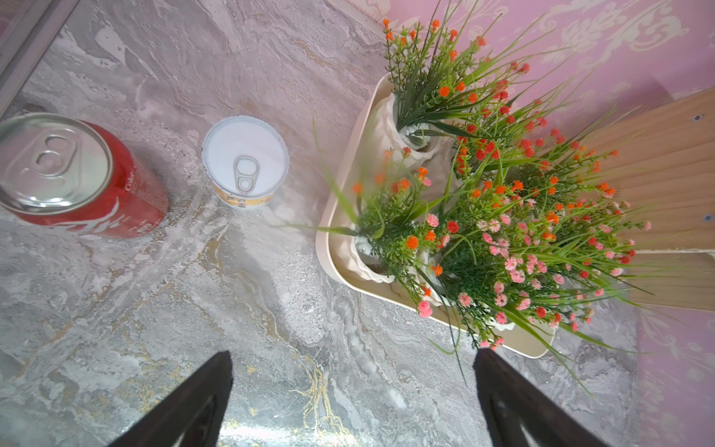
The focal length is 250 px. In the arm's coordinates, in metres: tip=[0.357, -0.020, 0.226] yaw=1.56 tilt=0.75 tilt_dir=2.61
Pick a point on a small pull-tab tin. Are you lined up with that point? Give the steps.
Small pull-tab tin: at (246, 162)
Where the gripper would land, going straight down: (277, 297)
Error right in the image ≈ -0.041 m
Error up in the image ≈ 0.123 m
Image right, in the arm's axes = (cos(yaw), sin(yaw)) = (cos(1.56), sin(1.56)) = (0.011, 1.000)
Image up, in the arm's axes = (-sin(yaw), cos(yaw)) = (-1.000, 0.011)
Move = error right * image right + error up * image up = -0.041 * (0.011, 1.000) + 0.123 * (-1.000, 0.011) = (-0.123, -0.040) m
Goal = tip + move = (0.357, -0.020) + (-0.123, -0.040) = (0.234, -0.060) m
Length of the move = sqrt((-0.123)^2 + (-0.040)^2) = 0.129 m
Lined up (within 0.02 m)? 0.129 >= 0.02, so no
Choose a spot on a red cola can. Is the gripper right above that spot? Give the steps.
Red cola can: at (77, 181)
Where the gripper would land, going straight down: (277, 297)
Error right in the image ≈ -0.130 m
Error up in the image ≈ 0.080 m
Image right, in the arm's axes = (cos(yaw), sin(yaw)) = (cos(1.56), sin(1.56)) = (0.011, 1.000)
Image up, in the arm's axes = (-sin(yaw), cos(yaw)) = (-1.000, 0.011)
Move = error right * image right + error up * image up = -0.130 * (0.011, 1.000) + 0.080 * (-1.000, 0.011) = (-0.081, -0.129) m
Goal = tip + move = (0.357, -0.020) + (-0.081, -0.129) = (0.276, -0.149) m
Length of the move = sqrt((-0.081)^2 + (-0.129)^2) = 0.152 m
Lined up (within 0.02 m)? 0.152 >= 0.02, so no
